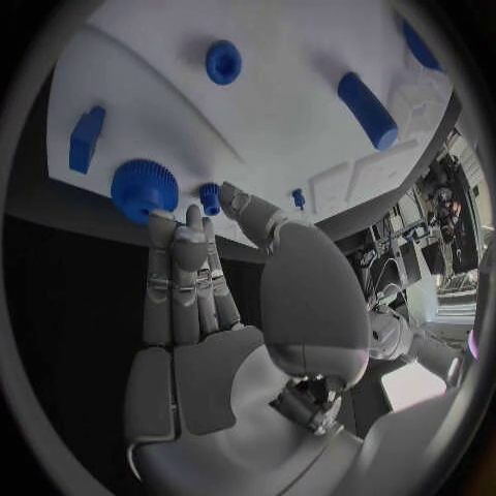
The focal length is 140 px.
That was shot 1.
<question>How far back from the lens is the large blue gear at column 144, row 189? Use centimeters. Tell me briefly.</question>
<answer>Roughly 9 centimeters.</answer>
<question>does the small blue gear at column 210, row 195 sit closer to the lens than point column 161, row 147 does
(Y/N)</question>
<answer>N</answer>
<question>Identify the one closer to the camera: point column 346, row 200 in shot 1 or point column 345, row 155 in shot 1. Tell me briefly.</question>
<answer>Point column 345, row 155 in shot 1 sits closer.</answer>
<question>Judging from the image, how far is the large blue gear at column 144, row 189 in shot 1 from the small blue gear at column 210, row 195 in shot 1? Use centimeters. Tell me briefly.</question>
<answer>Close to 6 centimeters.</answer>
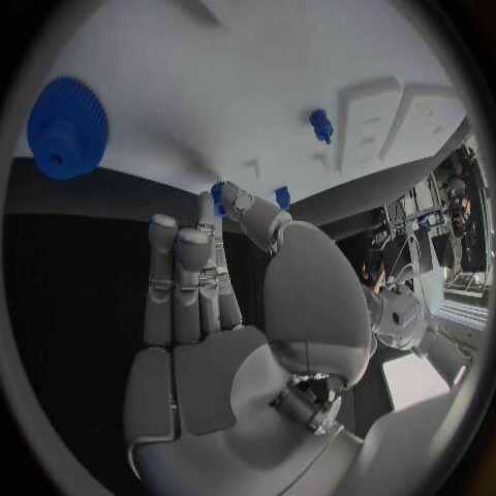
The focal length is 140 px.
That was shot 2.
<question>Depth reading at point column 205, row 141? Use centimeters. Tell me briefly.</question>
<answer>Approximately 9 centimeters.</answer>
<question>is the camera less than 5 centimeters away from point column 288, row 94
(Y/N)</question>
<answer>N</answer>
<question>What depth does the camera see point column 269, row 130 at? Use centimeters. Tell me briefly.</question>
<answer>That's 9 centimeters.</answer>
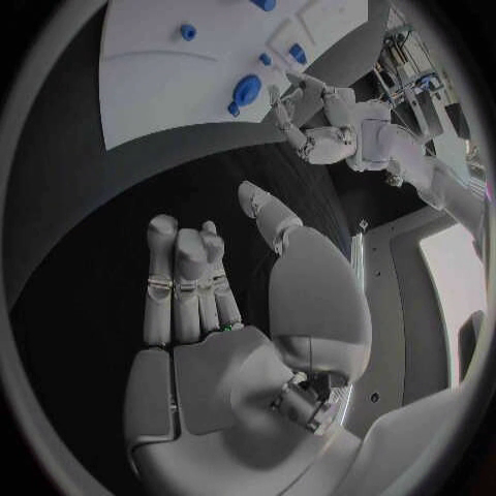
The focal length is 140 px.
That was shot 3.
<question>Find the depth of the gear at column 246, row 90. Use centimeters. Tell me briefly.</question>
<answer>Looks like 19 centimeters.</answer>
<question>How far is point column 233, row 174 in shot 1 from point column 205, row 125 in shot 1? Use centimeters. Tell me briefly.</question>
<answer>That's roughly 5 centimeters.</answer>
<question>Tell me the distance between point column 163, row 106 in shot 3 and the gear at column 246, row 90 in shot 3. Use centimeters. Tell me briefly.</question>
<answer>My estimate is 15 centimeters.</answer>
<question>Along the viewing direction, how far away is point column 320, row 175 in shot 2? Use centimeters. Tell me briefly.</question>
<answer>Roughly 17 centimeters.</answer>
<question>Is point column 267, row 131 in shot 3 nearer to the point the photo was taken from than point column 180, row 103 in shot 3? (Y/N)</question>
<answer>N</answer>
